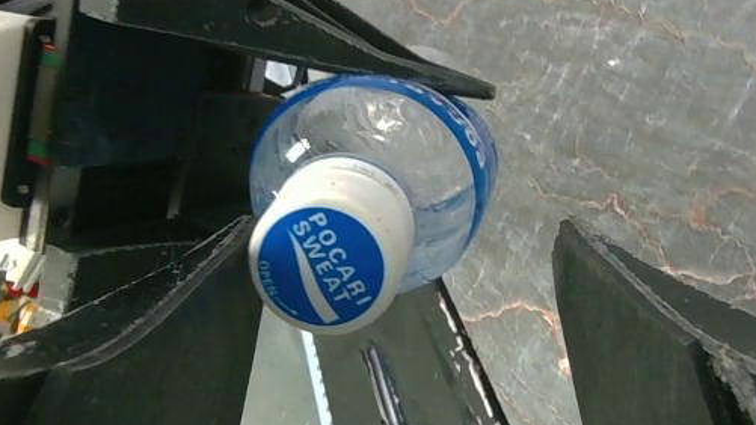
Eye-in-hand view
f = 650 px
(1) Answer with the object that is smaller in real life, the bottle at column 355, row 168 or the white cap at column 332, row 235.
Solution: white cap
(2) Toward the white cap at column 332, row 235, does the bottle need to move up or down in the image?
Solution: down
